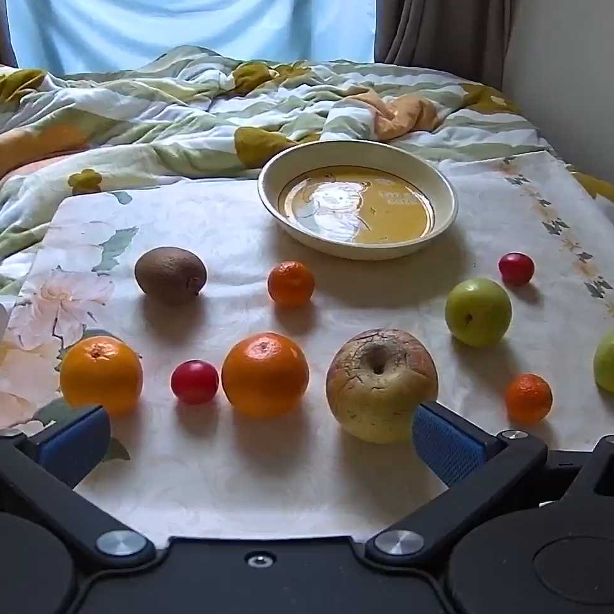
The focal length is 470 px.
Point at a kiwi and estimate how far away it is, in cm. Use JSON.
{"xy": [167, 273], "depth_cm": 36.2}
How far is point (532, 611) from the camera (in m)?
0.04
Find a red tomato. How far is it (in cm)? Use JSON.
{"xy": [195, 379], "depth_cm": 31.0}
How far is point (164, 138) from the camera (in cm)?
94.8
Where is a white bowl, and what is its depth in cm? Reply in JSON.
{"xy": [283, 171], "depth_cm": 49.3}
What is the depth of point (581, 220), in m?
0.46
